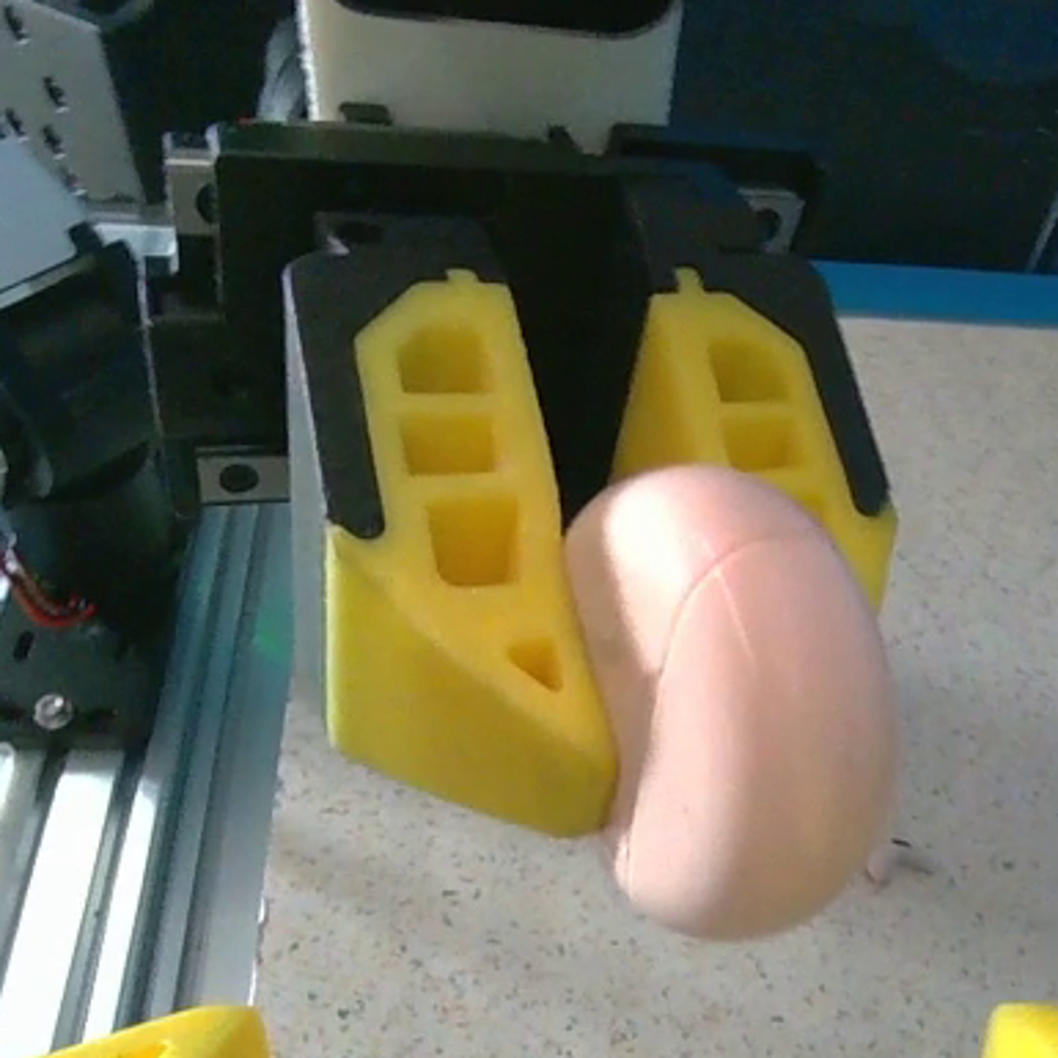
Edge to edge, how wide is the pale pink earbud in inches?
1.1
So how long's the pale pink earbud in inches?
1.8
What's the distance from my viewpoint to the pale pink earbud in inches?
3.7
